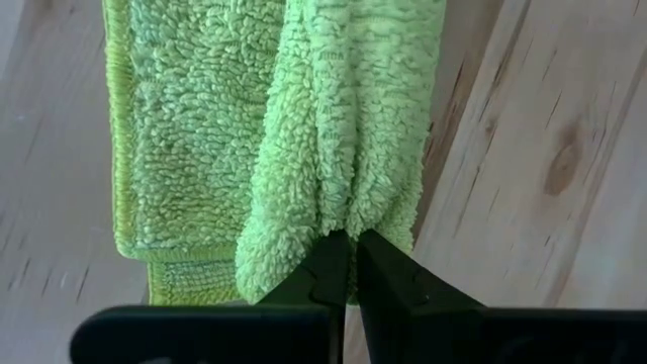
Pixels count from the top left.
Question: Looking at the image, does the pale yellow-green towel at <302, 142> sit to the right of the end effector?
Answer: no

